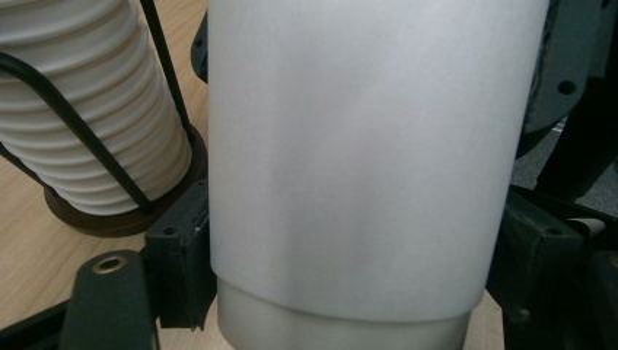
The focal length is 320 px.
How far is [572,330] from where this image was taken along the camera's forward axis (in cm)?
6.3

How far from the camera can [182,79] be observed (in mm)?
300

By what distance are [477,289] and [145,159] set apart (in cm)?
17.8

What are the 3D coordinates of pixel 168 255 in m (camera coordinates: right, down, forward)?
(-0.030, 0.017, 0.067)

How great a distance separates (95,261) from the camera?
64 millimetres

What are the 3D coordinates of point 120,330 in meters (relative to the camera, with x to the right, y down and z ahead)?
(-0.029, 0.024, 0.049)

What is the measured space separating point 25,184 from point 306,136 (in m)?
0.27

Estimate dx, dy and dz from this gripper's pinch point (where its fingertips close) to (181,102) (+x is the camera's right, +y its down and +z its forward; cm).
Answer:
(-9.6, -5.6, 9.9)

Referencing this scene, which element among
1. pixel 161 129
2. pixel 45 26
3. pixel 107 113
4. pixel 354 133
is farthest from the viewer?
pixel 161 129

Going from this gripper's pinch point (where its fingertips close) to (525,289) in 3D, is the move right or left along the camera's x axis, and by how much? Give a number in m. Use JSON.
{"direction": "right", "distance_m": 0.037}

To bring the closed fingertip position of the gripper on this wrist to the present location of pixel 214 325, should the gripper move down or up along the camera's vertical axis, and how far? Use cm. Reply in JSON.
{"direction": "down", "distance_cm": 7.6}

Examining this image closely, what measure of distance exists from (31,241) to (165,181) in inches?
3.62

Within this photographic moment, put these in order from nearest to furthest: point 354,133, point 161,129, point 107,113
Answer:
point 354,133, point 107,113, point 161,129

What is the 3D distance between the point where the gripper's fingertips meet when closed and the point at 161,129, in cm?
12.5

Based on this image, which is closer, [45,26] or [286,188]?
[286,188]

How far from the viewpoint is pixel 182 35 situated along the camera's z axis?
0.34 m

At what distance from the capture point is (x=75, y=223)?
0.647 feet

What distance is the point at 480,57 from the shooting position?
0.162 ft

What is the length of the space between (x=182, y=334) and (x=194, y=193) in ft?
0.41

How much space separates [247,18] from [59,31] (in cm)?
10.9

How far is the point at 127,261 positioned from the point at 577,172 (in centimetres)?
53.6

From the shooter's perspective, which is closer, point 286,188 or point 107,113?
point 286,188

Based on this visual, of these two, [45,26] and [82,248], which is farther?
[82,248]

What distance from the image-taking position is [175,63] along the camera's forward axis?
0.32m

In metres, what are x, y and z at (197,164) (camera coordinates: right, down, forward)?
(-0.080, -0.008, 0.227)

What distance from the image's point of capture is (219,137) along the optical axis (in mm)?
62

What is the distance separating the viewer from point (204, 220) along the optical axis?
7.7 centimetres
